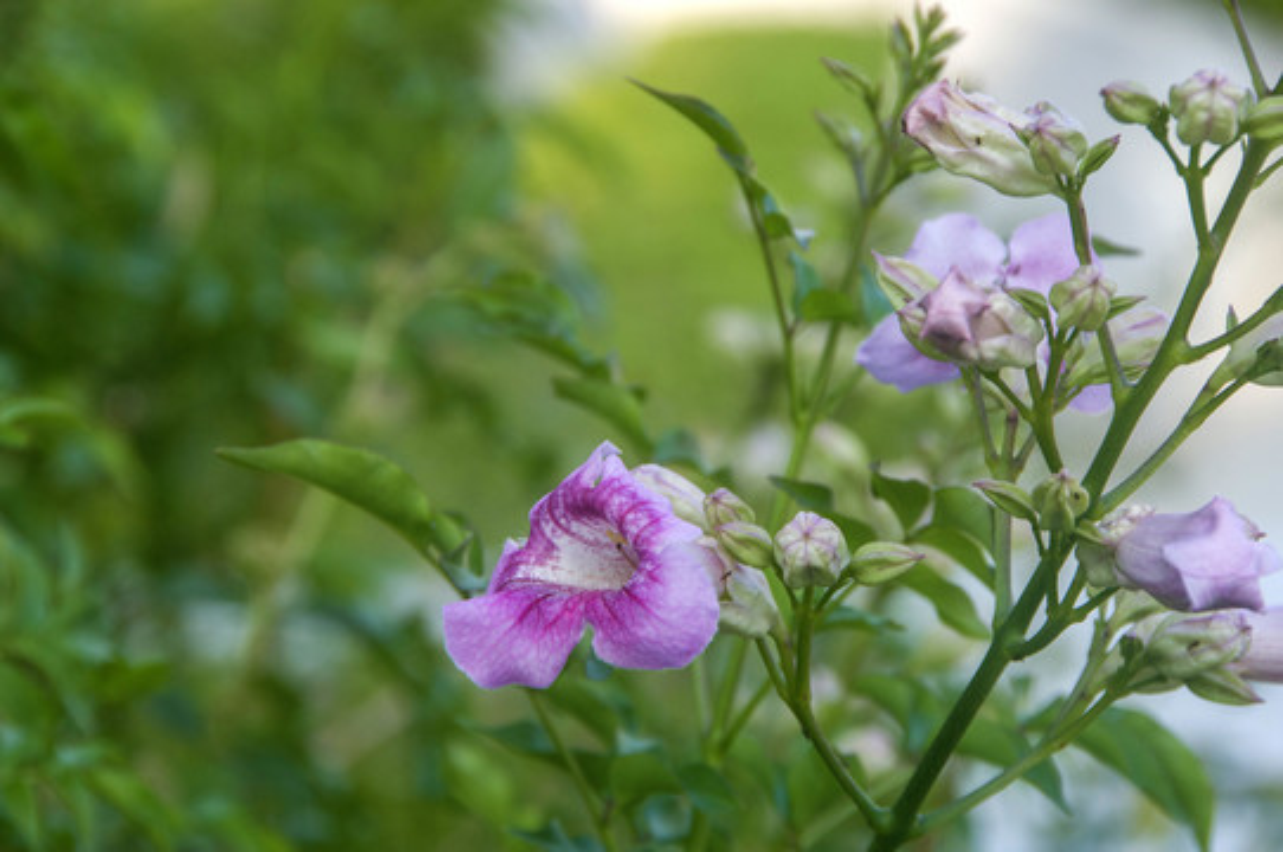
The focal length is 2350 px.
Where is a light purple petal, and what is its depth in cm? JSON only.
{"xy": [514, 635], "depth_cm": 51.5}
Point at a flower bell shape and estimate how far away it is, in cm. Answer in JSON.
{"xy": [590, 585], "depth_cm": 54.0}
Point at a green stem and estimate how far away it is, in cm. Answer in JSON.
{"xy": [1016, 767], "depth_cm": 52.4}
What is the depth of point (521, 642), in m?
0.515
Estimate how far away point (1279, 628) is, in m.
0.519
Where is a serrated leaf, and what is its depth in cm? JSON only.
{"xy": [349, 481], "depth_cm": 56.8}
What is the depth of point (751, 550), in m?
0.510
